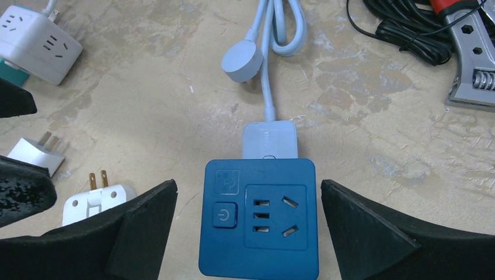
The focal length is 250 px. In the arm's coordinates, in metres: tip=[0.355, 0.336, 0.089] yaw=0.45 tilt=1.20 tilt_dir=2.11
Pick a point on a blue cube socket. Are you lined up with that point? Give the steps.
Blue cube socket: at (260, 219)
Going straight down, the gripper lands at: (249, 188)
Error right in the image: about 0.010 m
Error up in the image: about -0.019 m
Image right, in the arm's axes = (cos(yaw), sin(yaw)) = (cos(0.45), sin(0.45)) = (0.900, 0.435)
Image up, in the arm's axes = (-sin(yaw), cos(yaw)) = (-0.435, 0.900)
Move = error right * image right + error up * image up = 0.010 * (0.900, 0.435) + (-0.019) * (-0.435, 0.900) = (0.017, -0.013) m
New position = tip + move = (0.355, 0.336) + (0.017, -0.013) = (0.372, 0.323) m
Distance to move = sqrt(0.017^2 + (-0.013)^2) = 0.021 m
Lined up (within 0.02 m)? 0.021 >= 0.02, so no
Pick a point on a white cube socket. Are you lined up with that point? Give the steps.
White cube socket: at (37, 35)
Going straight down, the gripper lands at: (249, 188)
Error right in the image: about -0.225 m
Error up in the image: about 0.168 m
Image right, in the arm's axes = (cos(yaw), sin(yaw)) = (cos(0.45), sin(0.45)) = (0.900, 0.435)
Image up, in the arm's axes = (-sin(yaw), cos(yaw)) = (-0.435, 0.900)
Move = error right * image right + error up * image up = -0.225 * (0.900, 0.435) + 0.168 * (-0.435, 0.900) = (-0.276, 0.053) m
New position = tip + move = (0.355, 0.336) + (-0.276, 0.053) = (0.079, 0.389) m
Distance to move = sqrt((-0.276)^2 + 0.053^2) = 0.281 m
Lined up (within 0.02 m)? 0.281 >= 0.02, so no
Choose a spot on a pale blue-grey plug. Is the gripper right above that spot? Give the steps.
Pale blue-grey plug: at (270, 140)
Going straight down, the gripper lands at: (249, 188)
Error right in the image: about 0.008 m
Error up in the image: about 0.045 m
Image right, in the arm's axes = (cos(yaw), sin(yaw)) = (cos(0.45), sin(0.45)) = (0.900, 0.435)
Image up, in the arm's axes = (-sin(yaw), cos(yaw)) = (-0.435, 0.900)
Move = error right * image right + error up * image up = 0.008 * (0.900, 0.435) + 0.045 * (-0.435, 0.900) = (-0.012, 0.044) m
New position = tip + move = (0.355, 0.336) + (-0.012, 0.044) = (0.343, 0.380) m
Distance to move = sqrt((-0.012)^2 + 0.044^2) = 0.046 m
Lined up (within 0.02 m)? 0.046 >= 0.02, so no
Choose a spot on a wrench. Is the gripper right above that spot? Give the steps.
Wrench: at (473, 76)
Going straight down, the gripper lands at: (249, 188)
Error right in the image: about 0.169 m
Error up in the image: about 0.092 m
Image right, in the arm's axes = (cos(yaw), sin(yaw)) = (cos(0.45), sin(0.45)) = (0.900, 0.435)
Image up, in the arm's axes = (-sin(yaw), cos(yaw)) = (-0.435, 0.900)
Move = error right * image right + error up * image up = 0.169 * (0.900, 0.435) + 0.092 * (-0.435, 0.900) = (0.112, 0.156) m
New position = tip + move = (0.355, 0.336) + (0.112, 0.156) = (0.467, 0.492) m
Distance to move = sqrt(0.112^2 + 0.156^2) = 0.192 m
Lined up (within 0.02 m)? 0.192 >= 0.02, so no
